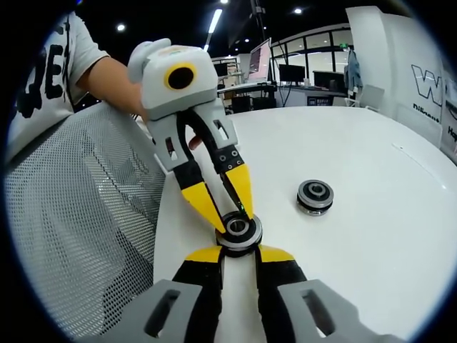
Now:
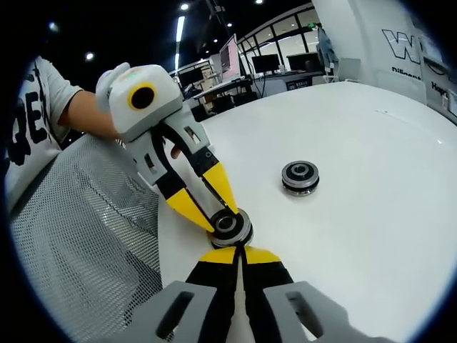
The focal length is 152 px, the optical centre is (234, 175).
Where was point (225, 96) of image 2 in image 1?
[244, 97]
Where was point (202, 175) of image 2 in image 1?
[224, 173]
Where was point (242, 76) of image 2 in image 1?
[268, 81]
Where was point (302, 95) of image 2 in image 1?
[325, 113]
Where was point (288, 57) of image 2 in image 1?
[314, 72]
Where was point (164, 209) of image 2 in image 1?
[170, 197]
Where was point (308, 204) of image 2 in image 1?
[318, 223]
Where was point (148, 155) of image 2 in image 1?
[170, 139]
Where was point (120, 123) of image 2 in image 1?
[148, 99]
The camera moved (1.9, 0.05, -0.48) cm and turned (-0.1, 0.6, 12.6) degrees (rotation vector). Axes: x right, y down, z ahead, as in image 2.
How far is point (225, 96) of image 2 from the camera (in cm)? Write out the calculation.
Same point in image 1: (244, 97)
Lens distortion: too large to triangulate
Estimated depth ≈ 279.3 cm
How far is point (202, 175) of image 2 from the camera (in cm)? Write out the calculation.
Same point in image 1: (224, 173)
Lens distortion: small
With the camera's turn undone = (224, 173) rotated by (0.1, -0.6, -12.6) degrees = (222, 175)
Shift in x = 222 - 202 = 20 px
Pixels from centre = 222 - 234 = -12 px
Depth = (focal length × move right - pixels from centre × move ahead) / shift = (152 × 1.9 - (-12) × (-0.48)) / 20 = (288.8 - 5.76) / 20 = 283.04 / 20 = 14.2 cm
